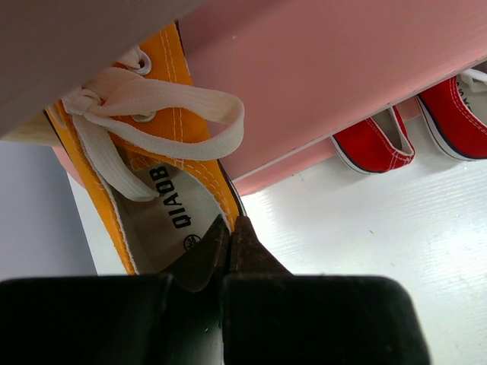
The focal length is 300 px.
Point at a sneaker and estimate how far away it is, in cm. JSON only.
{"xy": [453, 106], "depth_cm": 25.0}
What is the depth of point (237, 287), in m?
0.03
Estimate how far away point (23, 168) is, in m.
0.43
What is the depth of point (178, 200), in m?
0.15
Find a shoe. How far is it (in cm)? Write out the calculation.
Location: (131, 128)
Edge pixels: (87, 191), (242, 105)
Size in pixels = sqrt((242 - 87)**2 + (191 - 105)**2) = 177 px
Physical size ~ 7.9 cm
Distance = focal length * physical size / size in pixels = 300 * 7.9 / 177 = 13.4 cm
